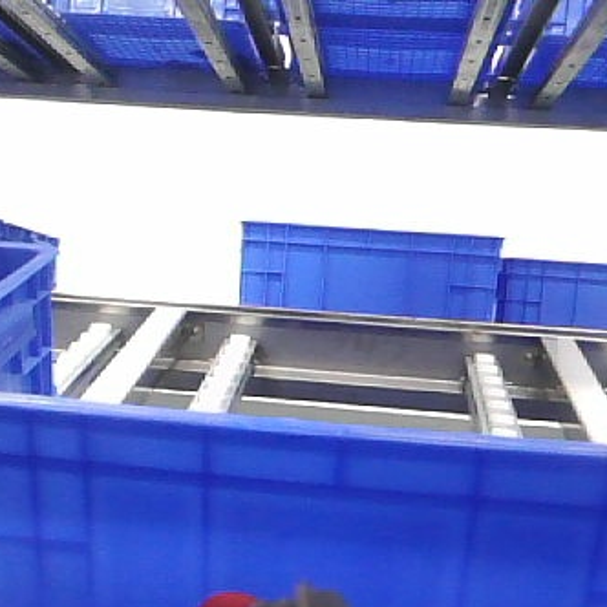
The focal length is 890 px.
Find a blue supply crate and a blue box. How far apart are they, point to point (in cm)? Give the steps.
Blue supply crate: at (295, 266), depth ~ 128.3 cm
Blue box: at (547, 293), depth ~ 147.1 cm
Difference in the image plane ~ 41.4 cm
Depth difference = 147.1 - 128.3 = 18.8 cm
Total distance = sqrt(difference in the image plane**2 + depth difference**2) = sqrt(41.4**2 + 18.8**2) = 45.5 cm
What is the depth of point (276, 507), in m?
0.454
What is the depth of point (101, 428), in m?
0.449
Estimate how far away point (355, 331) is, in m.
1.025
